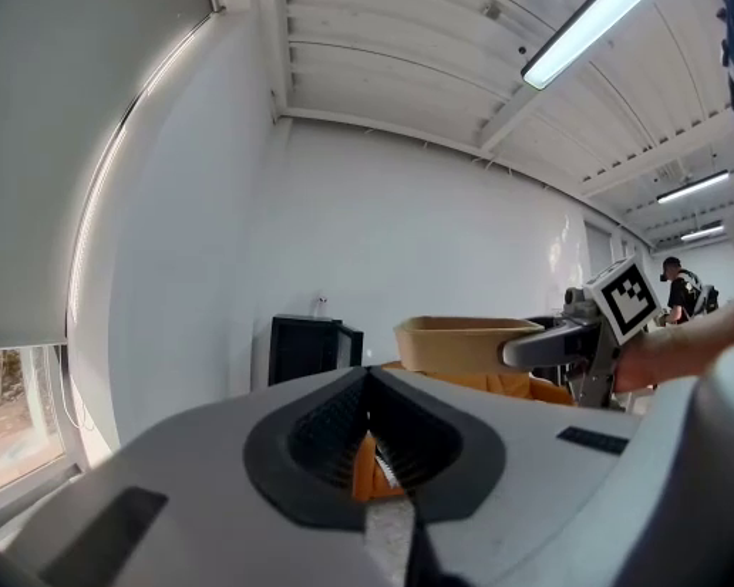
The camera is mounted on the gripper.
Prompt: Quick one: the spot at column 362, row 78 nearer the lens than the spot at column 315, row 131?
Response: Yes

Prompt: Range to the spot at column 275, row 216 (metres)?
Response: 1.49 m

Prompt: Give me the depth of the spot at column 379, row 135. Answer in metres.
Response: 1.69 m

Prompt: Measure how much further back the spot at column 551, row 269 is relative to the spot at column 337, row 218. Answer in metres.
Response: 0.47 m

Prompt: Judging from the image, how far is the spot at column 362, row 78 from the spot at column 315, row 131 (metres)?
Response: 0.62 m

